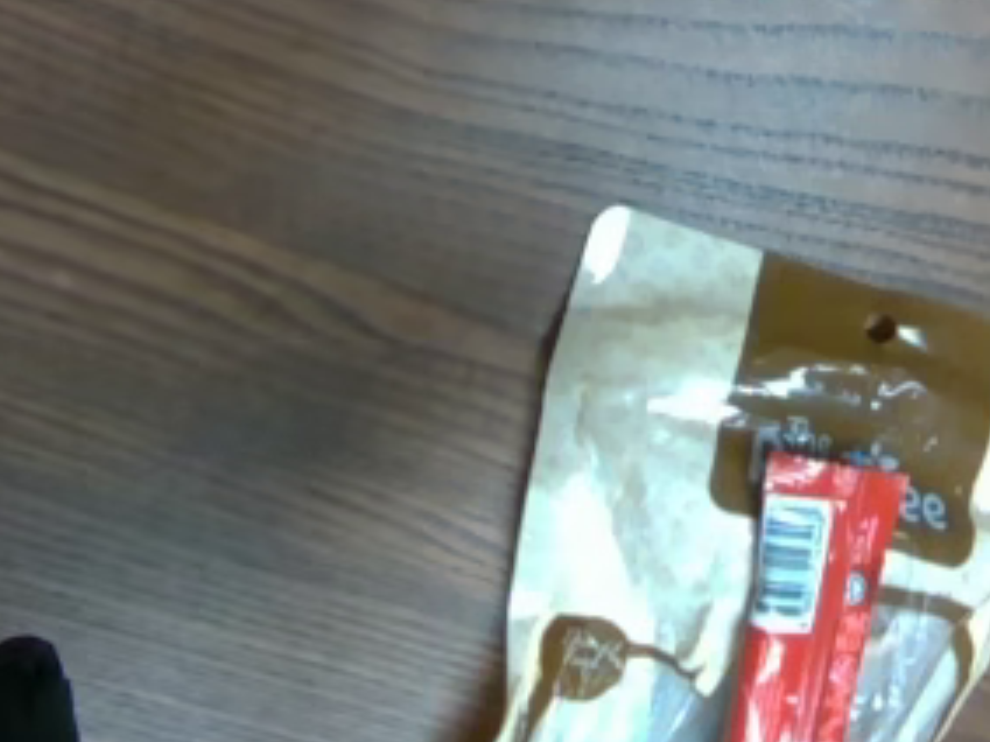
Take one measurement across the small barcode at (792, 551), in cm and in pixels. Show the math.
Real size ≈ 3.3 cm
Edges: (782, 632), (799, 497)
Apparent size = sqrt((799 - 782)^2 + (632 - 497)^2) = 136 px
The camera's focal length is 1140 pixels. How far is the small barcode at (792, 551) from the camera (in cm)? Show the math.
Depth = focal length * real size / apparent size = 1140 * 3.3 / 136 = 27.7 cm
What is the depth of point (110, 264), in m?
0.26
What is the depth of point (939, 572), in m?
0.28
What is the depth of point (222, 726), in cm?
28.8
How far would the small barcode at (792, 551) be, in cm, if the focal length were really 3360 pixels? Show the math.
Depth = focal length * real size / apparent size = 3360 * 3.3 / 136 = 81.5 cm
